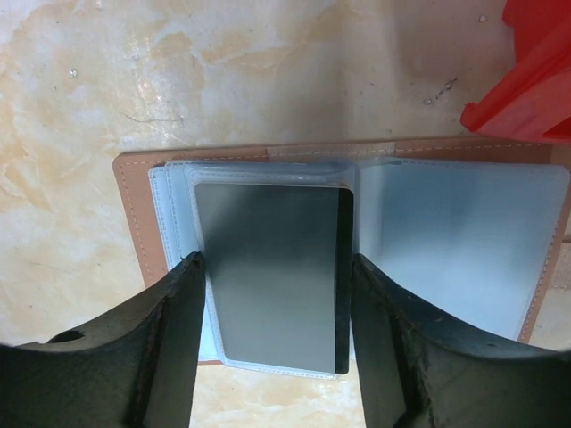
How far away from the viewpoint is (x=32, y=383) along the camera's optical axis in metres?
0.045

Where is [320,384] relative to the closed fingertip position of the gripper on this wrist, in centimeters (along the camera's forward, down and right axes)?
(4.3, 6.6, 2.0)

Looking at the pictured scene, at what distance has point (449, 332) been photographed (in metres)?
0.077

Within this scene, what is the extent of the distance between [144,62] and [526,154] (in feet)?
0.422

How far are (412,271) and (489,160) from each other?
0.163 feet

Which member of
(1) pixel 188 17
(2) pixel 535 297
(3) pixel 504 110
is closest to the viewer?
(3) pixel 504 110

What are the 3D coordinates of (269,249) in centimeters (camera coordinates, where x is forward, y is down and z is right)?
(13.8, 1.3, -0.6)

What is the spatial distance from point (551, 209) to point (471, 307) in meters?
0.048

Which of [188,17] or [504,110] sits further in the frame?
[188,17]

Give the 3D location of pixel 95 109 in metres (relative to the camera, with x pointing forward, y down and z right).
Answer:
(0.134, -0.037, -0.067)

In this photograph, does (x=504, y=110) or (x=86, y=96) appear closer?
(x=504, y=110)

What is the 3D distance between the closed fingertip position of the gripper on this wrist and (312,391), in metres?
0.086

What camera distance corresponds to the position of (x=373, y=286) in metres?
0.110

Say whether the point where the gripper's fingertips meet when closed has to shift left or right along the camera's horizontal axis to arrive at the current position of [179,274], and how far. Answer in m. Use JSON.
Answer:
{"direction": "left", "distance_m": 0.030}

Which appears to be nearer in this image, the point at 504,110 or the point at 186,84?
the point at 504,110

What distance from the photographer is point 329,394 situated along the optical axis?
7.66 inches

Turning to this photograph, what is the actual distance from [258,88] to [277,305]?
8.0 centimetres

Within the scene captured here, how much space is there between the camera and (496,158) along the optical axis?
0.420 ft

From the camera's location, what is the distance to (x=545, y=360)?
42 mm

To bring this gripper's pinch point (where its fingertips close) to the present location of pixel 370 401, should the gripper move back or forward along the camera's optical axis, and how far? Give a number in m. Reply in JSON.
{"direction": "back", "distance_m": 0.037}

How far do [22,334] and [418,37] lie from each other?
22.7 cm

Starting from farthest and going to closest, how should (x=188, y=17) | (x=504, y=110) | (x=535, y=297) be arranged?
(x=535, y=297), (x=188, y=17), (x=504, y=110)

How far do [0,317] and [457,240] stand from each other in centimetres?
21.9

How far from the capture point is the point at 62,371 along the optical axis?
0.047 m

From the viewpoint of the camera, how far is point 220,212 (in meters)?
0.134

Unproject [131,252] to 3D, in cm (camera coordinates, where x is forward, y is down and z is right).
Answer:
(16.3, 1.7, -6.6)

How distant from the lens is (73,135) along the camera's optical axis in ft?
0.458
